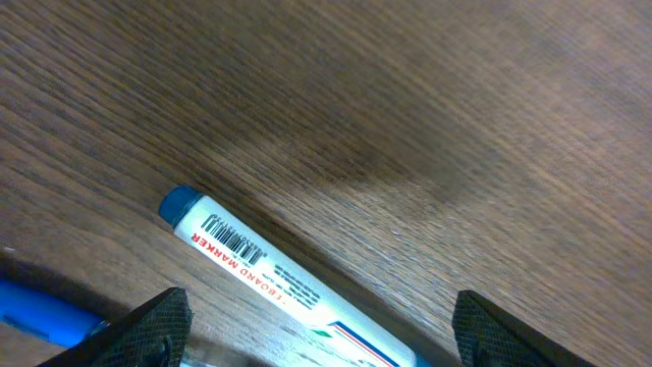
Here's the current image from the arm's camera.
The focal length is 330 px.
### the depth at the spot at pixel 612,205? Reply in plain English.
Approximately 12.5 cm.

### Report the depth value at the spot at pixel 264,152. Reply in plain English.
Maybe 11.6 cm.

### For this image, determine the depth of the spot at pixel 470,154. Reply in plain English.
I'd say 12.0 cm.

